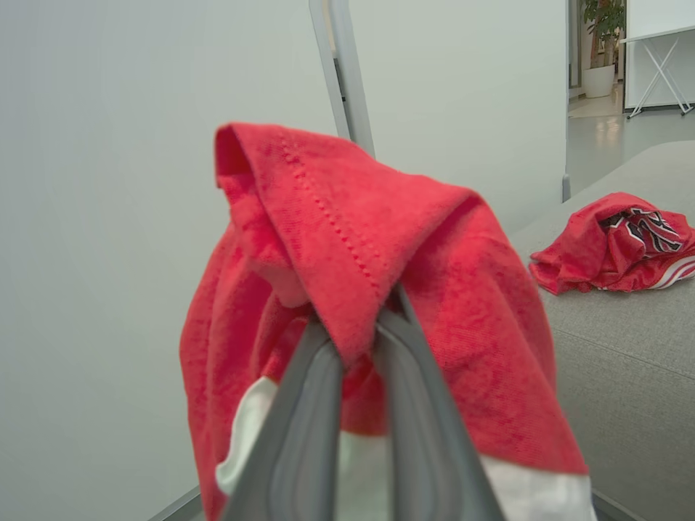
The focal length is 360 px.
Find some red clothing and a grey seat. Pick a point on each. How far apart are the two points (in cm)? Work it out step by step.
Red clothing: at (628, 247), depth ≈ 41.5 cm
Grey seat: at (686, 363), depth ≈ 35.0 cm
Gap across the image ≈ 12.0 cm
Depth gap = 41.5 - 35.0 = 6.5 cm
Total distance = √(gap across the image² + depth gap²) = √(12.0² + 6.5²) = 13.6 cm
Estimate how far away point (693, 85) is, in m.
2.501
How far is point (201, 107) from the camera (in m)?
0.519
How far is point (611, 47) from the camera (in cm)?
357.7
